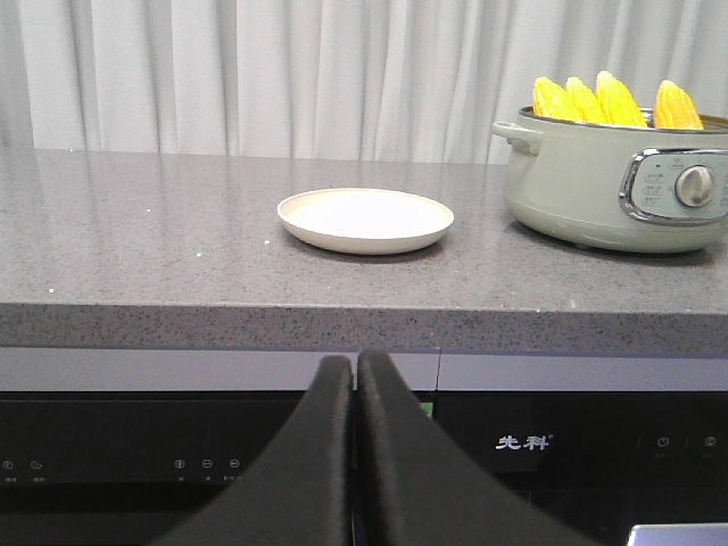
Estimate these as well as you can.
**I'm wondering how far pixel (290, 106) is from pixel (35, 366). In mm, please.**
679 mm

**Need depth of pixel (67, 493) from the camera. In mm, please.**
520 mm

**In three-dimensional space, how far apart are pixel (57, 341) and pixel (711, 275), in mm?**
597 mm

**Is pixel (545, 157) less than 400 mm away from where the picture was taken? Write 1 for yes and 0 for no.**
0

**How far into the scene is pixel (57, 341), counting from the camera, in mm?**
463 mm

